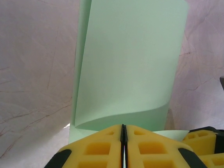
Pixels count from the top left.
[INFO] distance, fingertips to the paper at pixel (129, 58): 5.4cm
